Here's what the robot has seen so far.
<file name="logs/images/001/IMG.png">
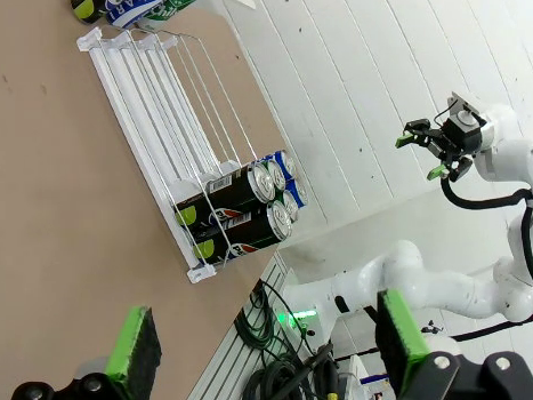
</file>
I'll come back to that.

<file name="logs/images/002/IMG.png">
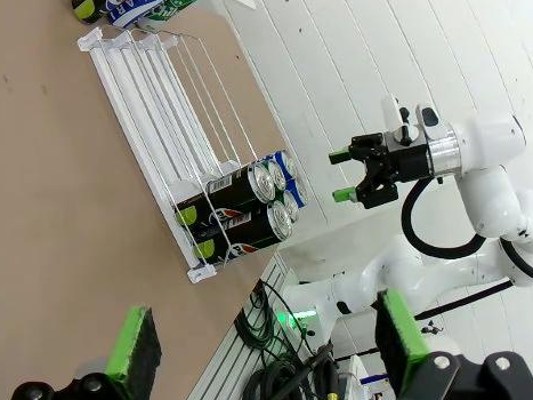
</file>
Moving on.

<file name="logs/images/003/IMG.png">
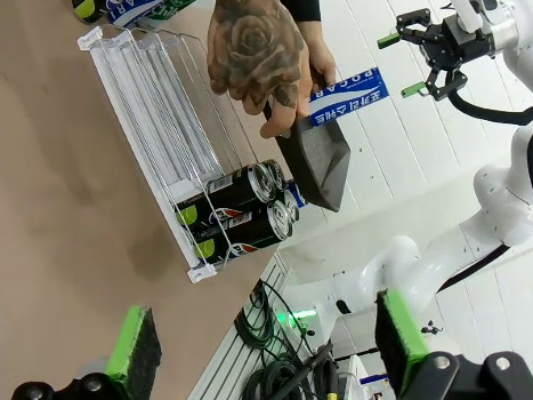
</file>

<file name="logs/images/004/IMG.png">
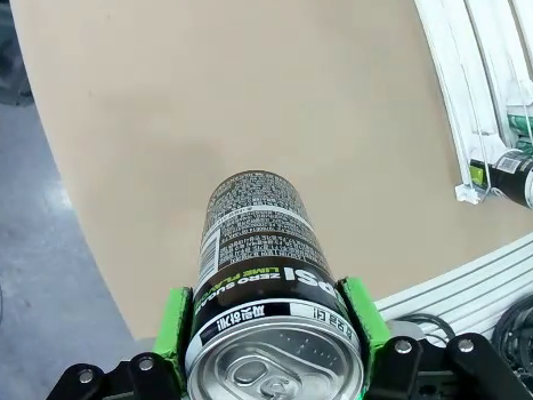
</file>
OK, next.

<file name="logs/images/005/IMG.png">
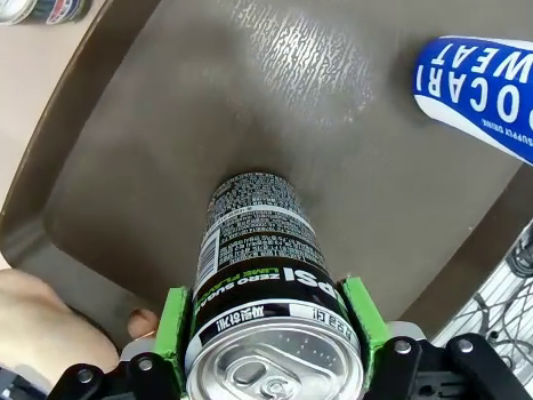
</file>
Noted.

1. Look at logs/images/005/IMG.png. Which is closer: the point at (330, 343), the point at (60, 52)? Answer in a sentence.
Between the point at (330, 343) and the point at (60, 52), the lens is nearest to the point at (330, 343).
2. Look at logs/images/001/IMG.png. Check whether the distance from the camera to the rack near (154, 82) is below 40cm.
no
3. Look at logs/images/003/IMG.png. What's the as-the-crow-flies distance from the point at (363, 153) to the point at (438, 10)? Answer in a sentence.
The distance of the point at (363, 153) from the point at (438, 10) is about 83cm.
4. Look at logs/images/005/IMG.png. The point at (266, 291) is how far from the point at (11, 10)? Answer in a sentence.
The distance separating the point at (11, 10) and the point at (266, 291) is roughly 28cm.
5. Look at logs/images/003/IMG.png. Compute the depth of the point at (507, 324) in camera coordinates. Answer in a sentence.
From the look of it, the point at (507, 324) is 234cm from the camera.
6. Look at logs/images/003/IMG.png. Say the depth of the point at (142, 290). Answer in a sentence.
The point at (142, 290) sits 47cm from the camera.
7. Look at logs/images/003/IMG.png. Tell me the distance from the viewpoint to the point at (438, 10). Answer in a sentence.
The photo places the point at (438, 10) at a depth of 173cm.
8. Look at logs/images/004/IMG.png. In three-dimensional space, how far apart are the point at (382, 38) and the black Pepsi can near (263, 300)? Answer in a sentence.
A string stretched from the point at (382, 38) to the black Pepsi can near (263, 300) would measure 43cm.
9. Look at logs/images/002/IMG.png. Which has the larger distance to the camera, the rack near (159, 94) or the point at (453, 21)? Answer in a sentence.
Between the point at (453, 21) and the rack near (159, 94), the one that lies farther from the camera is the point at (453, 21).
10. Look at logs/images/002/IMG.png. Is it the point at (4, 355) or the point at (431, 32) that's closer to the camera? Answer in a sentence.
Of the point at (431, 32) and the point at (4, 355), the one nearer the lens is the point at (4, 355).
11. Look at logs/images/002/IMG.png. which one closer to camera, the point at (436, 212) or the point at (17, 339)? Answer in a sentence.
Of the point at (436, 212) and the point at (17, 339), the one in front from the camera's view is the point at (17, 339).
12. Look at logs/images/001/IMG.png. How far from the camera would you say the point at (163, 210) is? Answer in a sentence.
Relative to the camera, the point at (163, 210) sits at a depth of 56cm.
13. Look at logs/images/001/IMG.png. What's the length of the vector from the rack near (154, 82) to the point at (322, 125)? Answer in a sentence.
Measured point to point, the rack near (154, 82) and the point at (322, 125) are 153cm apart.
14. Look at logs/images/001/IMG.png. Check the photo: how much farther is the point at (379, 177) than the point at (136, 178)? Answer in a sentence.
Seen from the camera, the point at (379, 177) lies further off than the point at (136, 178) by about 158cm.
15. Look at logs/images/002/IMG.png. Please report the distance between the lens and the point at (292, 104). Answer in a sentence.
Along the camera's viewing axis, the point at (292, 104) is 209cm out.
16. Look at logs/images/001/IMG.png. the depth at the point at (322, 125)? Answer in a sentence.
The camera sees the point at (322, 125) at a depth of 209cm.
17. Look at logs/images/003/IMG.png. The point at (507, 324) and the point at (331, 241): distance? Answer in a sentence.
The point at (507, 324) and the point at (331, 241) are 136cm apart.
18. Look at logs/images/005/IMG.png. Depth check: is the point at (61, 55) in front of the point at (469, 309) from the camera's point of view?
yes
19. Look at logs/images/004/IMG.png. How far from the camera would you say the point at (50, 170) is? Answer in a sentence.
The point at (50, 170) sits 134cm from the camera.
